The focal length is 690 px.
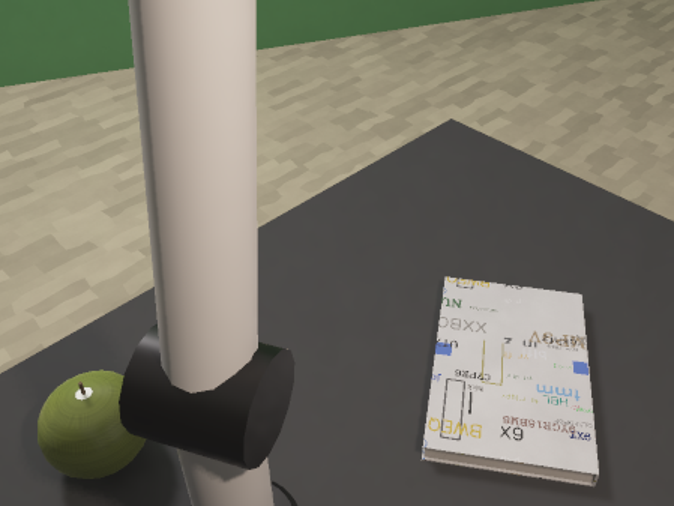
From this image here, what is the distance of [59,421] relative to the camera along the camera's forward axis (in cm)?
45.1

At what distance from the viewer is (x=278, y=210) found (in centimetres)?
196.1

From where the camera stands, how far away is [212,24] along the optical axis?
0.745 feet

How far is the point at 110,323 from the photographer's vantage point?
0.594 meters

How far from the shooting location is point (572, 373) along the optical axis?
1.715ft

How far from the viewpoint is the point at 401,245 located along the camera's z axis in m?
0.663

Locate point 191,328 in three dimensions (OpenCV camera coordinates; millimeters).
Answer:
(-59, 30, 289)

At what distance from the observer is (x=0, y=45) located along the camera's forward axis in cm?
244.2

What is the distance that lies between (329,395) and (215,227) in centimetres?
29.4

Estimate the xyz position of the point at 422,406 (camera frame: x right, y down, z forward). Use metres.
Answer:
(0.065, 0.115, 0.523)

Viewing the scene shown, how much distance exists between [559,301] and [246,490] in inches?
13.08

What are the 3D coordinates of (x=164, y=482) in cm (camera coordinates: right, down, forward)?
(-11.5, 15.4, 48.2)

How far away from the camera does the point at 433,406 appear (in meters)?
0.504

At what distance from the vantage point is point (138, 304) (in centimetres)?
61.0
